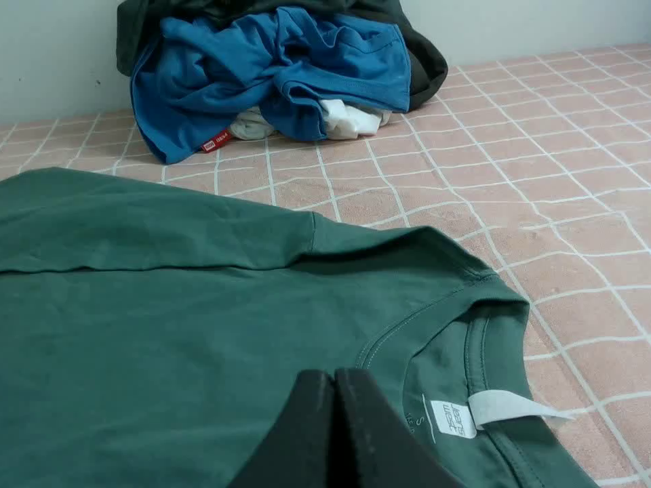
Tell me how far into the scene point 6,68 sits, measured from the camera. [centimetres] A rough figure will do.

About 70 centimetres

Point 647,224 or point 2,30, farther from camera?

Point 2,30

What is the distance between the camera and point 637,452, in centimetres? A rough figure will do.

About 27 centimetres

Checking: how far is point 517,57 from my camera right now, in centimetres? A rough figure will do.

About 76 centimetres

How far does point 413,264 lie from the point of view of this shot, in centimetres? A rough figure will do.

About 41 centimetres

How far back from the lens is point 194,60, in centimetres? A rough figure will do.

About 55 centimetres

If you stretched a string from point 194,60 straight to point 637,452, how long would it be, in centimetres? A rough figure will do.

About 46 centimetres

